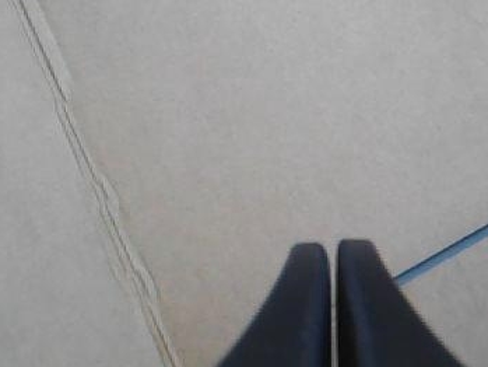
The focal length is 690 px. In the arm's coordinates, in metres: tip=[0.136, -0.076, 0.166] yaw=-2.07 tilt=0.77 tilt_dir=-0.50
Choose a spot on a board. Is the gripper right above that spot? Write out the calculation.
Board: pixel (304, 20)
Where the gripper would land: (334, 344)
Error right in the image: about -0.008 m
Error up in the image: about 0.115 m
Image right, in the arm's axes = (cos(yaw), sin(yaw)) = (cos(-2.07), sin(-2.07)) = (-0.479, -0.878)
Image up, in the arm's axes = (-sin(yaw), cos(yaw)) = (0.878, -0.479)
Move = error right * image right + error up * image up = -0.008 * (-0.479, -0.878) + 0.115 * (0.878, -0.479) = (0.105, -0.048) m
New position = tip + move = (0.136, -0.076) + (0.105, -0.048) = (0.241, -0.124) m
Distance to move = sqrt(0.105^2 + (-0.048)^2) = 0.115 m
Lined up (within 0.02 m)? 0.115 >= 0.02, so no
